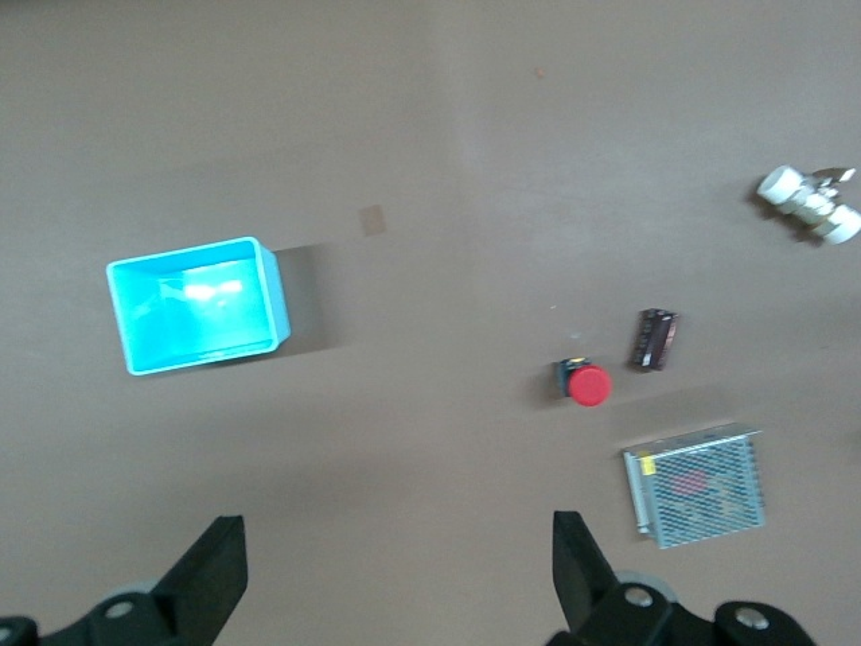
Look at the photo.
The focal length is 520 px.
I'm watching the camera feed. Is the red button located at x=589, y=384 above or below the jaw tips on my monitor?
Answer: above
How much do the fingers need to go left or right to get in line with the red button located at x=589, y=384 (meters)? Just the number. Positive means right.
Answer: +0.153
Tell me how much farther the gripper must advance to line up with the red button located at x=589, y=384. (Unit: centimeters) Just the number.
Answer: 31.7
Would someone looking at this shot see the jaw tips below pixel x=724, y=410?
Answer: yes
